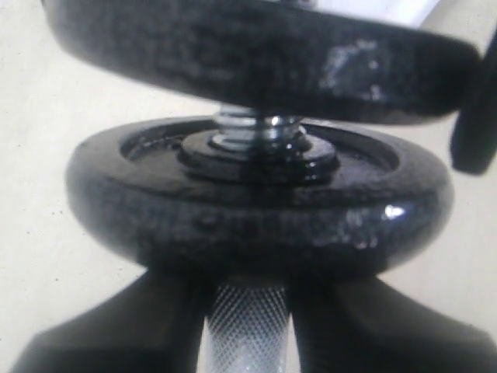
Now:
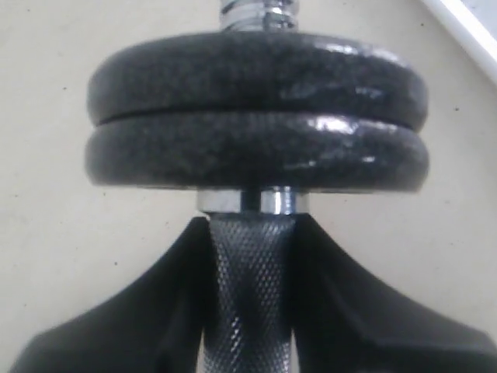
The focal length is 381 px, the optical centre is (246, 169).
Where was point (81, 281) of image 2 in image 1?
[36, 323]
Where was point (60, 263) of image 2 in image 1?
[15, 317]
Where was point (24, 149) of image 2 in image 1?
out of view
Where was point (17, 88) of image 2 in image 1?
out of view
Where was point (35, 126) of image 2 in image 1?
out of view
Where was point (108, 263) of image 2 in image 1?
[52, 301]
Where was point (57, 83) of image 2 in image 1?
out of view
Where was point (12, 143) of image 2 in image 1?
out of view
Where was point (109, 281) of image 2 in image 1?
[58, 313]
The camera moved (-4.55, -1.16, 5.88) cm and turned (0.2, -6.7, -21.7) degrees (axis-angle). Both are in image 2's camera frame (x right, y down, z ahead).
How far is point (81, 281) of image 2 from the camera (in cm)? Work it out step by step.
Match in image 1: (36, 323)
Lens distortion: small
Without the rotation = (36, 323) rotated by (-0.2, 6.7, 21.7) degrees = (51, 240)
Shift in y = 240 - 281 = -41 px
Pixels from centre = 240 - 169 = 71 px
Depth = (focal length * move down - pixels from centre * move ahead) / shift = (381 * (-1.16) - 71 * 5.88) / (-41) = (-441.96 - 417.48) / (-41) = -859.44 / (-41) = 21.0 cm
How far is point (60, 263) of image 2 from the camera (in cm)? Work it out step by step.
Match in image 1: (15, 317)
Lens distortion: small
Without the rotation = (15, 317) rotated by (-0.2, 6.7, 21.7) degrees = (36, 227)
Shift in y = 227 - 263 = -36 px
Pixels from centre = 227 - 169 = 58 px
Depth = (focal length * move down - pixels from centre * move ahead) / shift = (381 * (-1.16) - 58 * 5.88) / (-36) = (-441.96 - 341.04) / (-36) = -783 / (-36) = 21.8 cm
